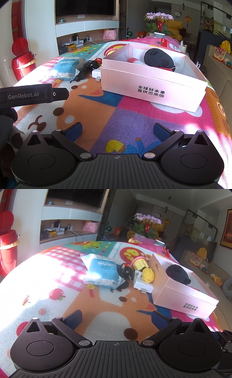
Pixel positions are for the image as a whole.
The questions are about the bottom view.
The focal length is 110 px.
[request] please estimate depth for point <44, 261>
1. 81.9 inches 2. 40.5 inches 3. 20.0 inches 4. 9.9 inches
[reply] 4
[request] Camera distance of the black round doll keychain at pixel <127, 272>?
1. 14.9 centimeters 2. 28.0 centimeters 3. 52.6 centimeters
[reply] 2
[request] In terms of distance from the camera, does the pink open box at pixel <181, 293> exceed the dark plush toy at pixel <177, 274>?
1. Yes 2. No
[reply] 2
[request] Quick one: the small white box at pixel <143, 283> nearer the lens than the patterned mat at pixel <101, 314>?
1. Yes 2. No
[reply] 2
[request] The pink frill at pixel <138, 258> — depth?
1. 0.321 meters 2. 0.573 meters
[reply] 1
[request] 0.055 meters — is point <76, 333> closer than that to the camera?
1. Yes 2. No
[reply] 2
